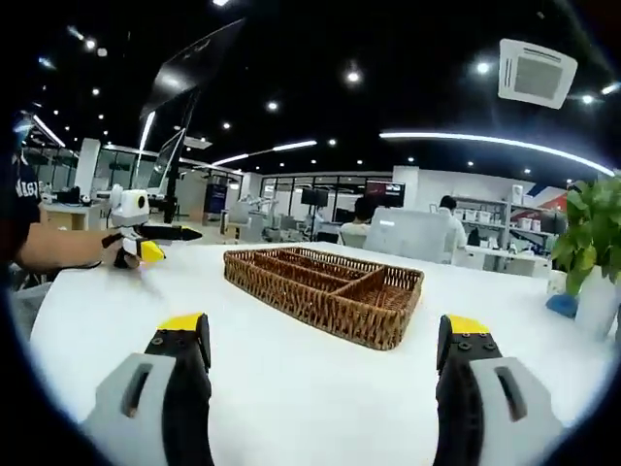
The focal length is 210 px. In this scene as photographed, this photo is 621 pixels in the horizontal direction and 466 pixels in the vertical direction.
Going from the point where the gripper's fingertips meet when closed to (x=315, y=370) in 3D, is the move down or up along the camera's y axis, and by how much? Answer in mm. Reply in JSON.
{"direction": "down", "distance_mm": 91}

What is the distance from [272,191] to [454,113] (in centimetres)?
470.3

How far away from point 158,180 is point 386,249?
1.150m

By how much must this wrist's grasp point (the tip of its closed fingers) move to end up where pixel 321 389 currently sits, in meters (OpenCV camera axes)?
(-0.011, 0.093, 0.014)

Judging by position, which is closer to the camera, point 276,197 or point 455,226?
point 455,226

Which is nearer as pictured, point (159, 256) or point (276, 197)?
point (159, 256)

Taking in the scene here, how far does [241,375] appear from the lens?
14.2 cm

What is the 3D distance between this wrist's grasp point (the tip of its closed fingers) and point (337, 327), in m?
0.133

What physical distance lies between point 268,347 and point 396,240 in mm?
1010

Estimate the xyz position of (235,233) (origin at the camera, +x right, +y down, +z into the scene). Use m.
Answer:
(-1.967, 0.163, 4.424)

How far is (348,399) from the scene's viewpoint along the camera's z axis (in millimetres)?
130

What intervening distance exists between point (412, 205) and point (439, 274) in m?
4.317

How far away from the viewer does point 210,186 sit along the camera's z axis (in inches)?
195.30

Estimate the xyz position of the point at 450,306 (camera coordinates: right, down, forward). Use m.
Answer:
(0.288, 0.177, 0.363)

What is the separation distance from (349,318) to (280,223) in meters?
5.254

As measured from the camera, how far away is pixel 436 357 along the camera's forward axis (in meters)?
0.187

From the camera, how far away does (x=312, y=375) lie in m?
0.162

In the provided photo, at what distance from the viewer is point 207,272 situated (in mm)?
411

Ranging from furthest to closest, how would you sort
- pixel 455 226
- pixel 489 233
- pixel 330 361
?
pixel 489 233 → pixel 455 226 → pixel 330 361

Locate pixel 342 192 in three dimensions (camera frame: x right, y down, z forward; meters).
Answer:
(0.570, -0.910, 5.467)

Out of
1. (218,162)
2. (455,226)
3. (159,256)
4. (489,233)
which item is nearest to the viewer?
(159,256)

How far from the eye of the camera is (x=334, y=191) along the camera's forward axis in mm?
5462

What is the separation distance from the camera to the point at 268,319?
26.6 centimetres

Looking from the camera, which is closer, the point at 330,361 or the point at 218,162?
the point at 330,361

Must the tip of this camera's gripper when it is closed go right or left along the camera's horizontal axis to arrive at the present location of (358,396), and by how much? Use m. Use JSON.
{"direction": "right", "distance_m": 0.022}

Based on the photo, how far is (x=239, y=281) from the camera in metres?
0.355

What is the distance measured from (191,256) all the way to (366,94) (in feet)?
10.293
